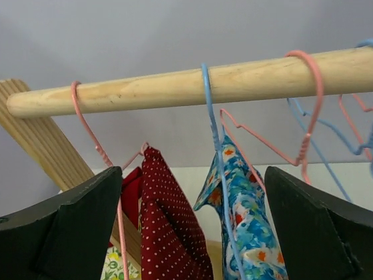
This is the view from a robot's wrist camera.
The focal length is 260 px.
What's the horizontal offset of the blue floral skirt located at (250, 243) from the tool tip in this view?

Right 7.1 centimeters.

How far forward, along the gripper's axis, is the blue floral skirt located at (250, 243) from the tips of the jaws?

About 3.0 centimeters.

